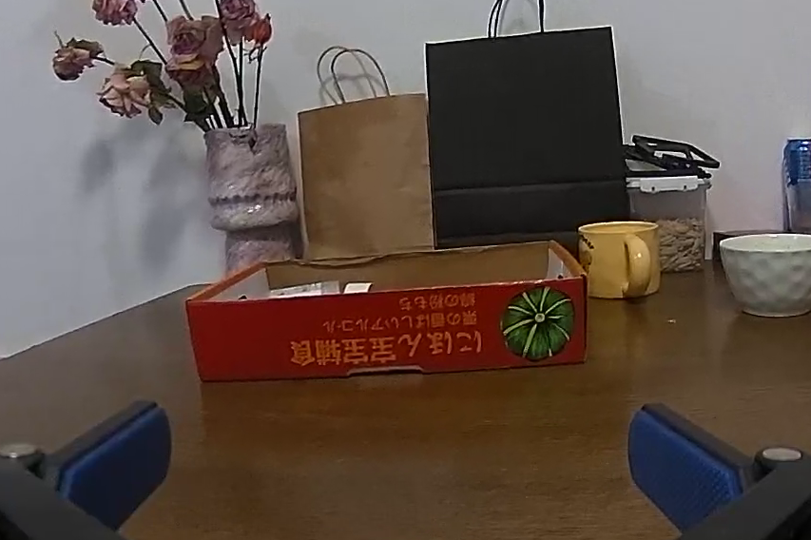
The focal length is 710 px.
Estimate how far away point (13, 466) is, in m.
0.079
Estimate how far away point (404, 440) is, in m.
0.432
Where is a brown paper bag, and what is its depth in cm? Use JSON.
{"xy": [365, 176], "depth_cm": 99.9}
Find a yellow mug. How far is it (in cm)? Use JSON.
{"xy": [619, 253], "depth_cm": 75.3}
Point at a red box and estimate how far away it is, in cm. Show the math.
Location: (466, 309)
Endpoints: (189, 323), (585, 301)
Apparent span = √((585 - 189)² + (323 - 301)²) = 397 px
True span ≈ 32.4 cm
Depth = focal length × true span / apparent span = 710 × 32.4 / 397 = 57.9 cm
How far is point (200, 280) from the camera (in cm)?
116.5
